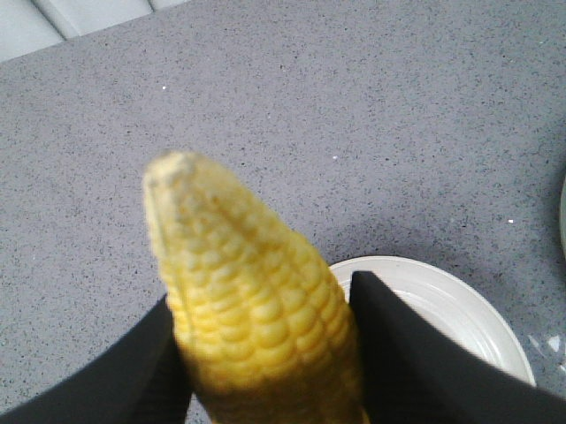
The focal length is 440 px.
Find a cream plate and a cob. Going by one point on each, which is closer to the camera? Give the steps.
Cream plate: at (440, 298), depth ≈ 34.6 cm
Cob: at (266, 333), depth ≈ 8.6 cm
Depths: 8.6 < 34.6
Closer to the camera: cob
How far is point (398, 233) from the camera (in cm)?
38.8
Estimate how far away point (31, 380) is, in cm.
40.5
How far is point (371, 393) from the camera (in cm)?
8.9
